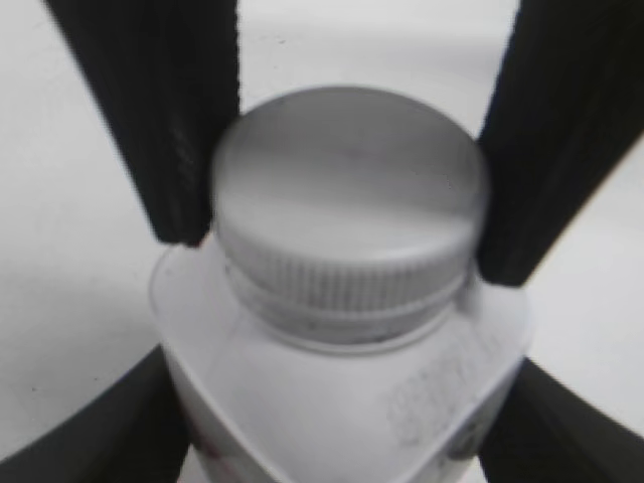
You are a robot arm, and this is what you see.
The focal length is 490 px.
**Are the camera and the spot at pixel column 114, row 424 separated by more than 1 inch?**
yes

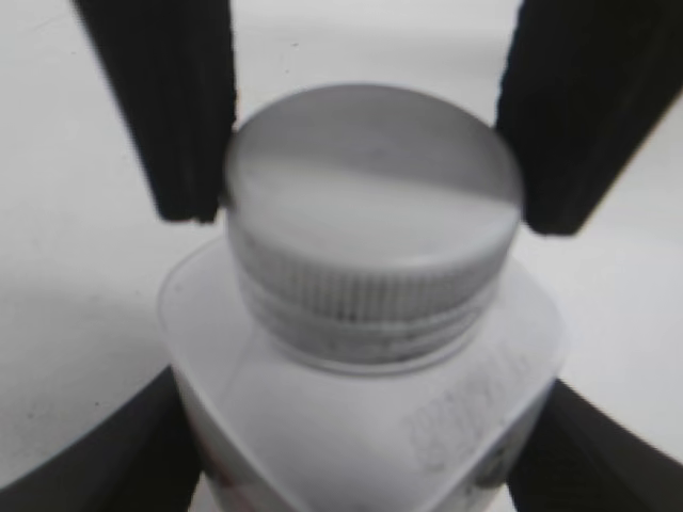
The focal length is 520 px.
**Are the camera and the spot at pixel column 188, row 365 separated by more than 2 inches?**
yes

